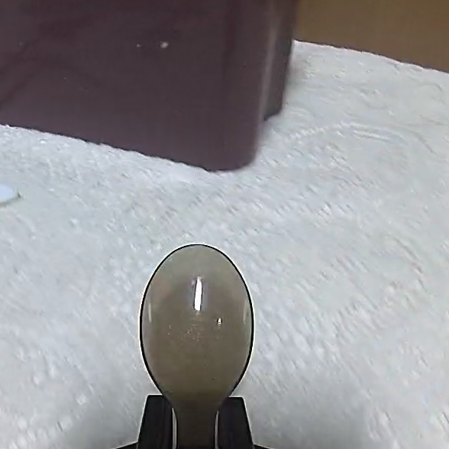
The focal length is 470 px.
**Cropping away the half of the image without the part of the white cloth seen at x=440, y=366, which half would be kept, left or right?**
Right.

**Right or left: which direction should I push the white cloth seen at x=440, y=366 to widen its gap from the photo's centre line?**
Right.

